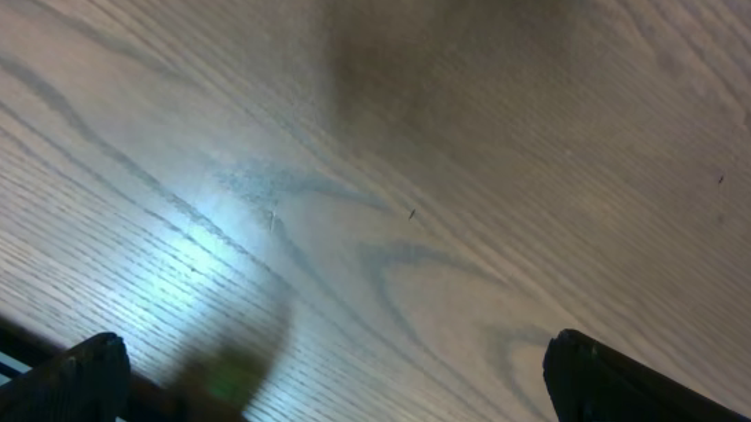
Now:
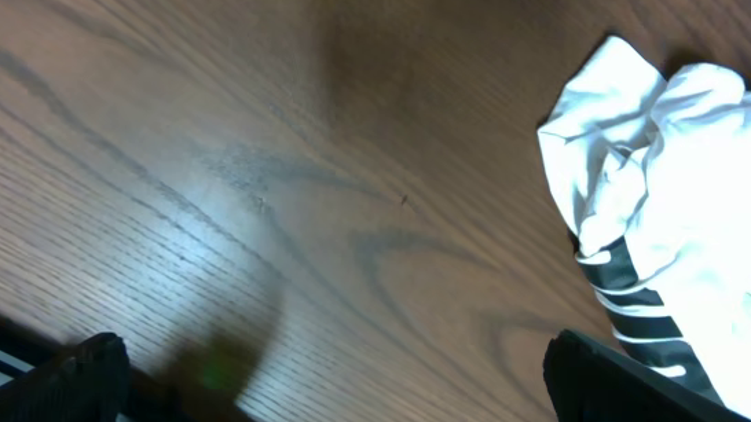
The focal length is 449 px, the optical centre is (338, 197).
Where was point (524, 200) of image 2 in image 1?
[531, 214]
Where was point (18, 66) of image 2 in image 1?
[38, 81]
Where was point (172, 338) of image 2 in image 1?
[182, 349]
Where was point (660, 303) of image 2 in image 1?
moved
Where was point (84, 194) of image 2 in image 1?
[99, 206]
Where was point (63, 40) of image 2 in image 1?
[83, 57]
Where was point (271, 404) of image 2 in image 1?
[279, 417]
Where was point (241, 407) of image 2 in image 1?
[249, 419]
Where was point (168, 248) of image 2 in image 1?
[179, 259]
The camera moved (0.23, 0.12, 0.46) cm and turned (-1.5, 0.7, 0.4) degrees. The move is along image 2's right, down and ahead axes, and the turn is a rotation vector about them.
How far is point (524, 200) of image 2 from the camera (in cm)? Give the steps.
Same point in image 1: (531, 214)
Lens distortion: small
Without the rotation = (531, 214) rotated by (1.5, -0.7, -0.4) degrees = (524, 201)
Parallax in y = 201 − 200 = 1 px, too small to triangulate
Depth by eye ≈ 30.8 cm
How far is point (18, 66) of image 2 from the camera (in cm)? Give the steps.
Same point in image 1: (38, 81)
Lens distortion: small
Without the rotation = (38, 81) rotated by (1.5, -0.7, -0.4) degrees = (27, 70)
Parallax in x = 27 − 18 = 9 px, too small to triangulate
Depth by eye ≈ 26.9 cm
